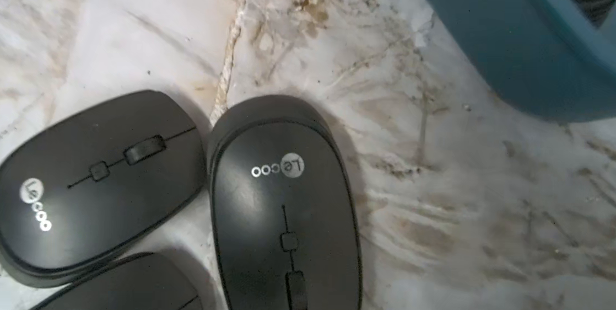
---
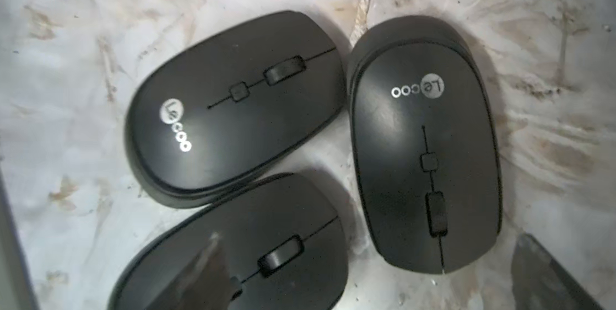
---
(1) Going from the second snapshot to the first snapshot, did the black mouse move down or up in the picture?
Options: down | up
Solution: down
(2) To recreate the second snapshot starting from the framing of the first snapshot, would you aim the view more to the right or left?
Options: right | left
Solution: left
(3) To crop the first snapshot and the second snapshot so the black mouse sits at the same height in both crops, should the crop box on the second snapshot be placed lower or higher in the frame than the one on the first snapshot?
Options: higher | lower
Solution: higher
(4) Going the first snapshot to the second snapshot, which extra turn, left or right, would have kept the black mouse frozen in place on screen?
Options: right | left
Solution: right
